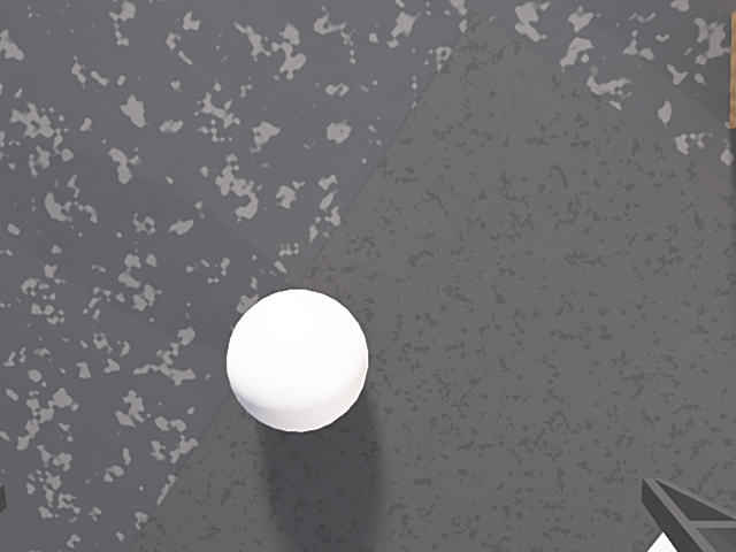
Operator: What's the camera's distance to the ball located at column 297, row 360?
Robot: It's 6.5 inches away.
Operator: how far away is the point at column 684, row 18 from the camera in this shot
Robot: Depth: 7.1 inches.
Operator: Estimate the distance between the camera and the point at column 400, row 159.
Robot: The depth is 7.6 inches.
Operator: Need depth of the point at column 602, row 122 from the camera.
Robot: Estimated at 7.3 inches.
